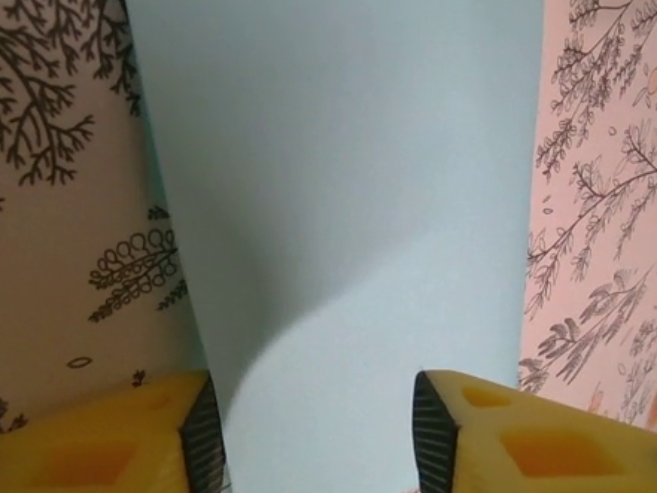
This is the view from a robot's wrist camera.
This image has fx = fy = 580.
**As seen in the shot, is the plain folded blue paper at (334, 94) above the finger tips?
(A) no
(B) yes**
B

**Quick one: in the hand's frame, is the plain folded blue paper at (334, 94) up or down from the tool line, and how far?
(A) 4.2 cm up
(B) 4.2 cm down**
A

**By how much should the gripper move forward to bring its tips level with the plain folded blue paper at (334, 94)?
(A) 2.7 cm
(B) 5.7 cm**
A

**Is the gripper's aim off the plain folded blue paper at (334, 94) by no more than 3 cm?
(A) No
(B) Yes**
A

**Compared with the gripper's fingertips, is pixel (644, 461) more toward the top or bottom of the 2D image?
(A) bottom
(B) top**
A

